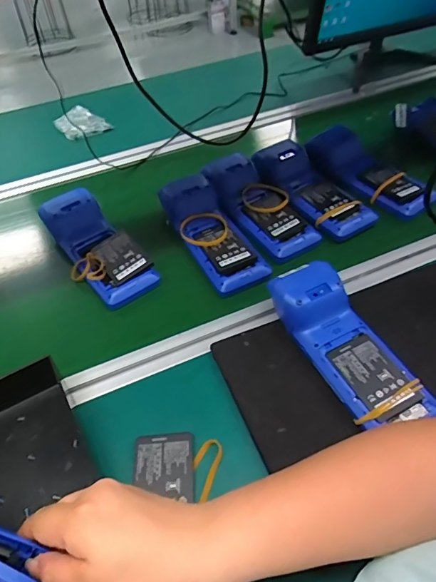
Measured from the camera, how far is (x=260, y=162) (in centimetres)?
73.4

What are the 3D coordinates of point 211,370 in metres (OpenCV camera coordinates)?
(-0.007, 0.091, 0.498)

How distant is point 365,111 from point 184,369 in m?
0.641

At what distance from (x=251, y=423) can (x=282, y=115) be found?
78.3 cm

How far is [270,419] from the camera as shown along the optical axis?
1.472 ft

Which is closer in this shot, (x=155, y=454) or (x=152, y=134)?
(x=155, y=454)

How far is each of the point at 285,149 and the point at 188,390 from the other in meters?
0.435

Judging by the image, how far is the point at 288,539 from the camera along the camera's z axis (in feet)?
0.956

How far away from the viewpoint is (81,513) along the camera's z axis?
0.283m

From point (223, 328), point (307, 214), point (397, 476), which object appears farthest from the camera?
point (307, 214)

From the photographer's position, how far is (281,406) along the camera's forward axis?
0.452m

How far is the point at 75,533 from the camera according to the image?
0.277 metres

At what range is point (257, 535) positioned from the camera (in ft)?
0.947

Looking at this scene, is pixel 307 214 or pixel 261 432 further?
pixel 307 214

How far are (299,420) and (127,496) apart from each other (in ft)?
0.666

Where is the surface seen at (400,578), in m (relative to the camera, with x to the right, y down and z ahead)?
(0.121, 0.190, 0.289)

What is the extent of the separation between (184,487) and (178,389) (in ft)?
0.357

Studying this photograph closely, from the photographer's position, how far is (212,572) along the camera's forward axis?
28.0 cm

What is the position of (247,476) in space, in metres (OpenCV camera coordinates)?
(0.029, 0.180, 0.424)

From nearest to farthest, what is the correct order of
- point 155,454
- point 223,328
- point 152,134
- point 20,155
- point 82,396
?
point 155,454, point 82,396, point 223,328, point 152,134, point 20,155

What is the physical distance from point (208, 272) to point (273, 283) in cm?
11.4

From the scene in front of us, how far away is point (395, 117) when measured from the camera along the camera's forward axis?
0.783 metres
